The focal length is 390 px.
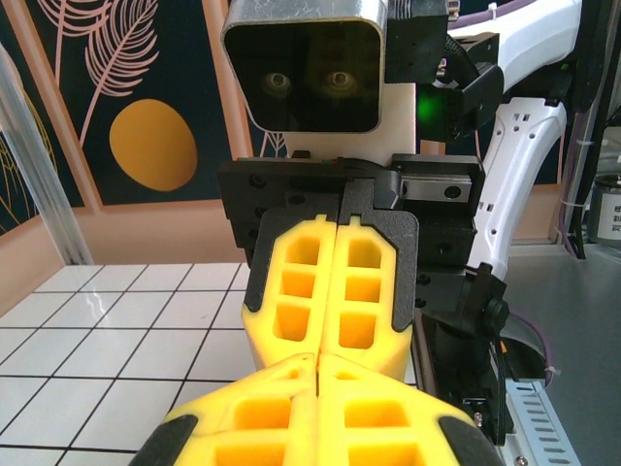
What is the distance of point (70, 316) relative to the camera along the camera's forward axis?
65.4 centimetres

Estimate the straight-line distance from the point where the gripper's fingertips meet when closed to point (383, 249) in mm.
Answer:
46

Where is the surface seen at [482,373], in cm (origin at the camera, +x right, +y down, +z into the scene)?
(20.4, 16.2, 44.7)

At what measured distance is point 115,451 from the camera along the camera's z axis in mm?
422

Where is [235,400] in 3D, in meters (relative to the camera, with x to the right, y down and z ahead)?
(-0.013, 0.030, 0.070)

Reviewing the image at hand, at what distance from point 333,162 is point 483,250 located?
0.301 m

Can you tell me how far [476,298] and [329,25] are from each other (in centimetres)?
35.4

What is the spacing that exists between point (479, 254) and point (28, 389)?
601 millimetres

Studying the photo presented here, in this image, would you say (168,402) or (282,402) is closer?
(282,402)

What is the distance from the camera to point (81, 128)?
0.746 metres

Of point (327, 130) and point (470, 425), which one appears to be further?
point (327, 130)

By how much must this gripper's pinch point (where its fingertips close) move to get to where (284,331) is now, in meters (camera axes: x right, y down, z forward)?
(-0.009, -0.004, 0.025)

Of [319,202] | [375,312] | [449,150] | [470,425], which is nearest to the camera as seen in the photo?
[470,425]

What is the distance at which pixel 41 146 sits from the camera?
76.1 centimetres

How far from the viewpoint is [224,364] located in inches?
20.60

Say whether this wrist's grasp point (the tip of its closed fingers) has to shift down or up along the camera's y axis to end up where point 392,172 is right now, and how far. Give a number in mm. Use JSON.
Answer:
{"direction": "up", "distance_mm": 57}

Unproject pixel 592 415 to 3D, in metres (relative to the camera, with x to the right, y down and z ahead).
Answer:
(0.304, 0.193, 0.407)

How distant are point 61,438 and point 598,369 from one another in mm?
642

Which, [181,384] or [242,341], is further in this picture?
[242,341]

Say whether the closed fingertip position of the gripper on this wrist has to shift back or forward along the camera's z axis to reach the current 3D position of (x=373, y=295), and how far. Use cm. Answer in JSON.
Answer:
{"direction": "forward", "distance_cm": 2.4}

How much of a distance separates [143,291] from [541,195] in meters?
0.745

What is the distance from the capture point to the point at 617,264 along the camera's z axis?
0.635m

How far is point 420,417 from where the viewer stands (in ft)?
0.209

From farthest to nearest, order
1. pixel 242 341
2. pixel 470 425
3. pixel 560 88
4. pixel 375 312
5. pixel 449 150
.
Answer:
1. pixel 449 150
2. pixel 242 341
3. pixel 560 88
4. pixel 375 312
5. pixel 470 425

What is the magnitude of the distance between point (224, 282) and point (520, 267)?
1.709 ft

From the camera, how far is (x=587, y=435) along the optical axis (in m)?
0.389

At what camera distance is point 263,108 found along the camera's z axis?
12.5 cm
